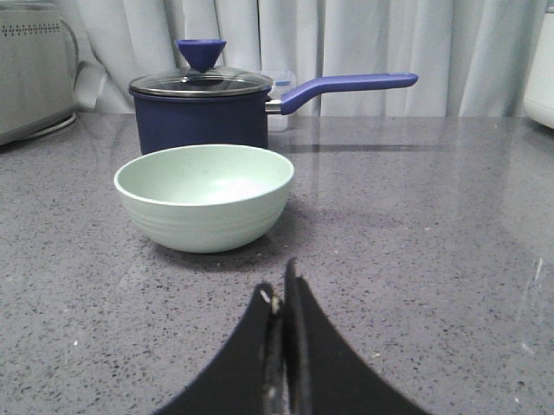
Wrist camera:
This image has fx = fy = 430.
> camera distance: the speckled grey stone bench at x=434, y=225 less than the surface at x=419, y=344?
No.
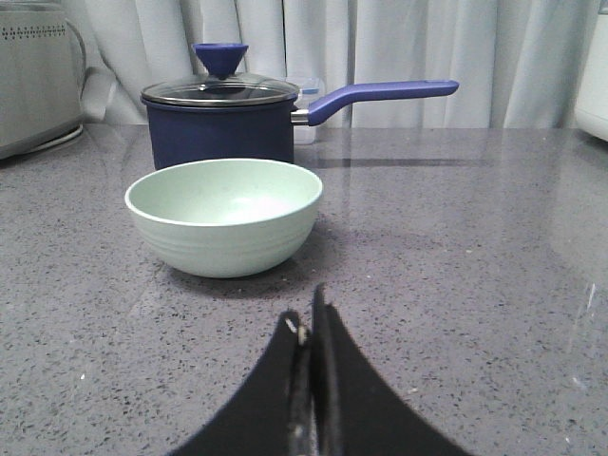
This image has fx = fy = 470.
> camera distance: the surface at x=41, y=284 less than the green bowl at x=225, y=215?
Yes.
